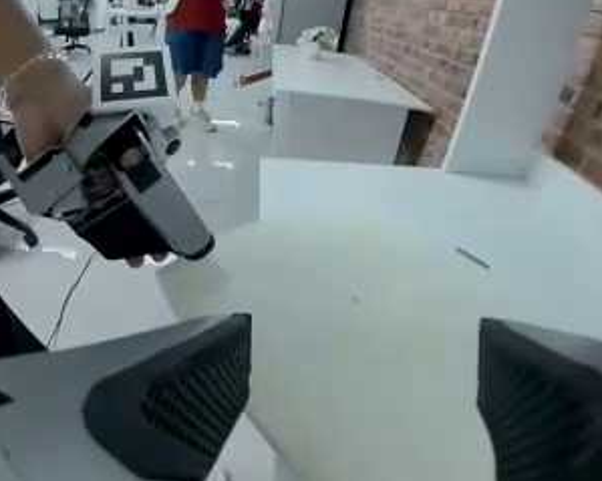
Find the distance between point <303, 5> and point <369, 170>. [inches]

82.6 inches

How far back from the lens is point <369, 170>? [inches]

20.5 inches

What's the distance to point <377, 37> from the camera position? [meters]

1.484 meters

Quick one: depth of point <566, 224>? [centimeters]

45.8 centimeters

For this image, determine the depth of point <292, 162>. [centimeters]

50.3 centimeters

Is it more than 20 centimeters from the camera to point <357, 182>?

Yes

